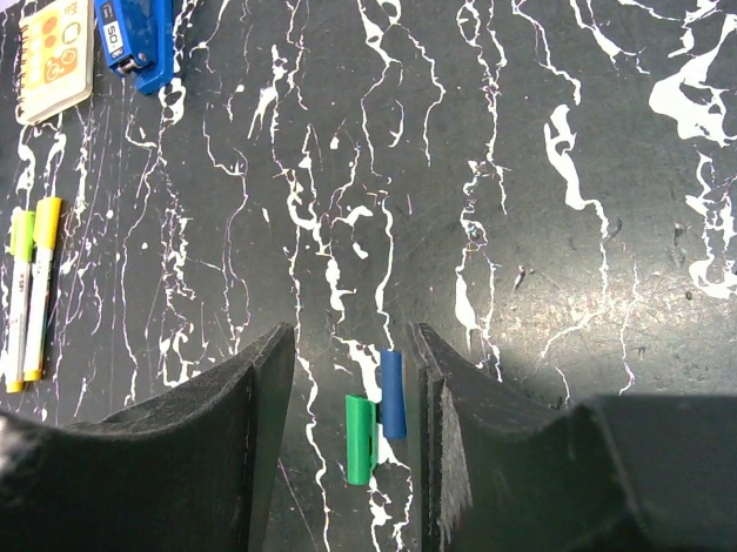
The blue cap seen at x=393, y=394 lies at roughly 0.22 m from the camera.
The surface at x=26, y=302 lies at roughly 0.36 m from the camera.
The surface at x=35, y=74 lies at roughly 0.39 m from the camera.
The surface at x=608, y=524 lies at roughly 0.04 m from the camera.
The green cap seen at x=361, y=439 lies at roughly 0.22 m from the camera.
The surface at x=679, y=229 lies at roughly 0.19 m from the camera.
